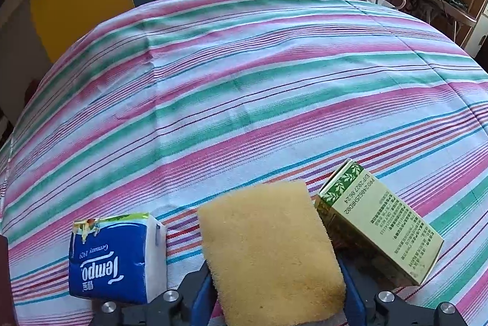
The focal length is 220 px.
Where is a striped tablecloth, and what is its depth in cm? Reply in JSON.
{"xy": [279, 85], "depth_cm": 17.8}
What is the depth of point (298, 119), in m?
0.163
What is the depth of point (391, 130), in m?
0.160
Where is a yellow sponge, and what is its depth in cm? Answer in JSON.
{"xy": [268, 249], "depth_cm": 9.4}
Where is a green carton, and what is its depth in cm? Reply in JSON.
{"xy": [380, 226], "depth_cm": 9.7}
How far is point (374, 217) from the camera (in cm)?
10.0
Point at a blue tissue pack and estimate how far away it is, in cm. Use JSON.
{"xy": [112, 259], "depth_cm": 9.5}
